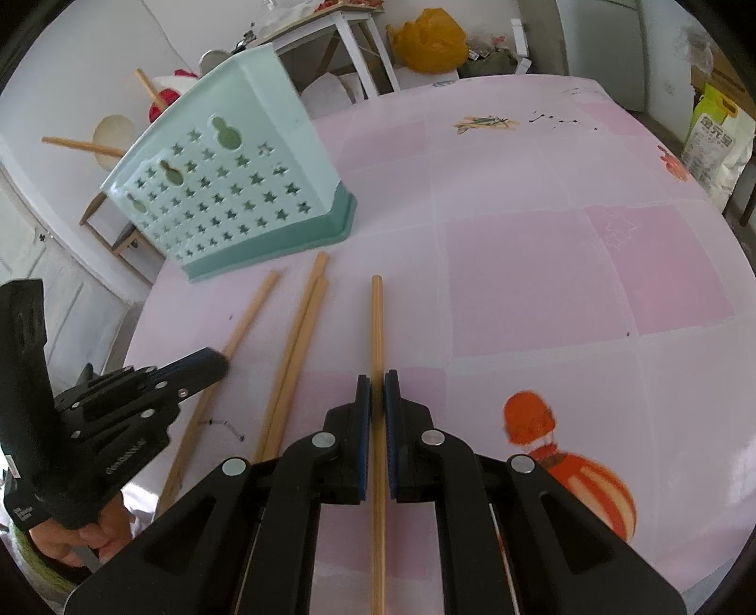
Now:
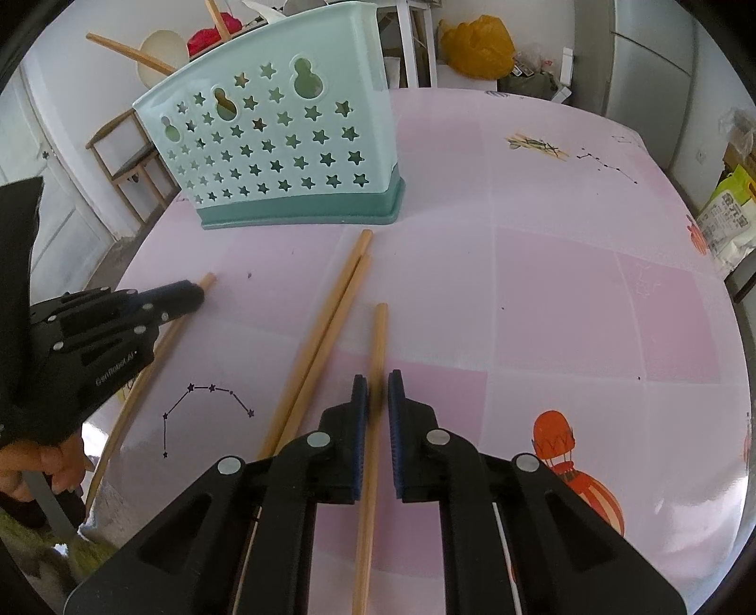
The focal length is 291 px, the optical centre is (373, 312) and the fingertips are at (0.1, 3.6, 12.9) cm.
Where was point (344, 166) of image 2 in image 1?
[285, 199]
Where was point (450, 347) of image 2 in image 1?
[406, 350]
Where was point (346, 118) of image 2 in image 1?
[270, 157]
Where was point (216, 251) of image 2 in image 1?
[202, 302]
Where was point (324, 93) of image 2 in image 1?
[245, 141]
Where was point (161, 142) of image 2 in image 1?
[134, 215]
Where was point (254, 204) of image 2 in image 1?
[225, 251]
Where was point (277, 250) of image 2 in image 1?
[251, 290]
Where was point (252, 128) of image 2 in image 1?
[200, 187]
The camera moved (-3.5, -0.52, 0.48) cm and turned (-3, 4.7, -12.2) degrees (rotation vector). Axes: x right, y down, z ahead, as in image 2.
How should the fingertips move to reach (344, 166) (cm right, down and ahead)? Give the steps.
In image 1: (285, 199)
Lens distortion: small
With the camera's turn undone = (285, 199) rotated by (3, -4.7, 12.2) degrees = (285, 158)
Disparity in x = 285 − 344 = -59 px
Pixels from centre = 285 − 373 = -88 px
Depth = (focal length × move right − pixels from centre × move ahead) ÷ disparity = (291 × (-3.5) − (-88) × 0.48) ÷ (-59) = (-1018.5 − (-42.24)) ÷ (-59) = -976.26 ÷ (-59) = 16.5 cm
Right of the camera ≈ -1.9 cm
Down from the camera ≈ -9.1 cm
Offset = (right, down, depth) − fingertips = (-1.9, -9.1, 16.5) − (0.1, 3.6, 12.9) = (-2.0, -12.7, 3.6) cm
Between the fingers? no
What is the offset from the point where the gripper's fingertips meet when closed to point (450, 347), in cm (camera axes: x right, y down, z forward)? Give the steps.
In image 1: (406, 350)
Lens distortion: small
With the camera's turn undone = (406, 350) rotated by (3, -4.7, 12.2) degrees = (375, 338)
Disparity in x = 375 − 450 = -75 px
Pixels from centre = 375 − 373 = 2 px
Depth = (focal length × move right − pixels from centre × move ahead) ÷ disparity = (291 × (-3.5) − 2 × 0.48) ÷ (-75) = (-1018.5 − 0.96) ÷ (-75) = -1019.46 ÷ (-75) = 13.6 cm
Right of the camera = (x − centre x) × depth ÷ focal length = (450 − 373) × 13.6 ÷ 291 = 3.6 cm
Down from the camera = (y − centre y) × depth ÷ focal length = (347 − 312) × 13.6 ÷ 291 = 1.6 cm
Offset = (right, down, depth) − fingertips = (3.6, 1.6, 13.6) − (0.1, 3.6, 12.9) = (3.5, -2.0, 0.7) cm
Between the fingers? maybe
